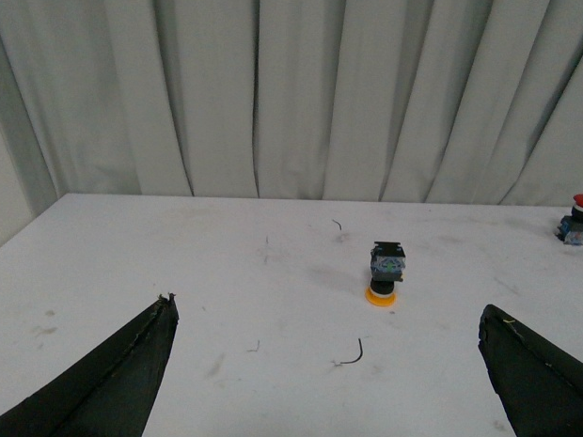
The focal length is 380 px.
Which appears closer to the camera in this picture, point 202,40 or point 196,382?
point 196,382

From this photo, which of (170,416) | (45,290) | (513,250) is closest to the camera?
(170,416)

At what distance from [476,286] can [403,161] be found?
24.2 centimetres

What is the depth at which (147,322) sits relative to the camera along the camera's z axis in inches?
3.35

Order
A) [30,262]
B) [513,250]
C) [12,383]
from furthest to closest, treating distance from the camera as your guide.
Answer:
[513,250] → [30,262] → [12,383]

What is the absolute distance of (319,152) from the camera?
0.640 m

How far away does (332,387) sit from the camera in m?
0.366

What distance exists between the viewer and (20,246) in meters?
0.559

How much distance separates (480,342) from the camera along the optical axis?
0.100m

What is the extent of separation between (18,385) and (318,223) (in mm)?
443

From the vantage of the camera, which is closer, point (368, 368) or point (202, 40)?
point (368, 368)

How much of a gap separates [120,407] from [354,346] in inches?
14.47

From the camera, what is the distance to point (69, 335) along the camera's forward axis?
0.414 metres

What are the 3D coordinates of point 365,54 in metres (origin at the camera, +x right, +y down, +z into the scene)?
(0.105, -0.232, 0.534)

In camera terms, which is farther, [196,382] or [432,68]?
[432,68]

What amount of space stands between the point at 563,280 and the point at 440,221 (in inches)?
7.74

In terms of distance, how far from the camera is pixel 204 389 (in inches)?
14.18

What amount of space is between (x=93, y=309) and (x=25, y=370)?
93 mm

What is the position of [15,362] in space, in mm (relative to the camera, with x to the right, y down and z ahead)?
(-286, 149, 382)

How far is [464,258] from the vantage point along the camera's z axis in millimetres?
559

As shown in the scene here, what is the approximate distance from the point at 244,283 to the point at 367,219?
0.257m

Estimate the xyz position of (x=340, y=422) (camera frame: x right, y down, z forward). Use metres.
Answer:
(0.045, 0.185, 0.336)

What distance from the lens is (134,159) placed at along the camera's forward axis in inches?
25.53
